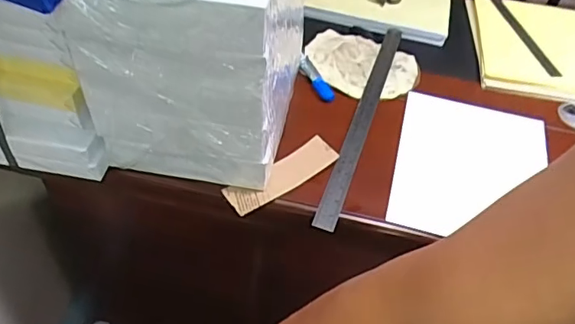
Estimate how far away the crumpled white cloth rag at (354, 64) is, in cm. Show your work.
Edge pixels: (305, 46), (413, 87)
Real span: about 19.4 cm
Span in the image = sqrt((413 - 305)^2 + (87 - 46)^2) = 116 px
Focal length: about 510 px
Depth = focal length * real span / span in the image = 510 * 19.4 / 116 = 85.3 cm
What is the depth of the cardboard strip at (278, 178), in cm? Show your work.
Edge pixels: (230, 205), (332, 147)
Real span: about 15.7 cm
Span in the image = sqrt((332 - 230)^2 + (205 - 147)^2) = 117 px
Depth = focal length * real span / span in the image = 510 * 15.7 / 117 = 68.4 cm
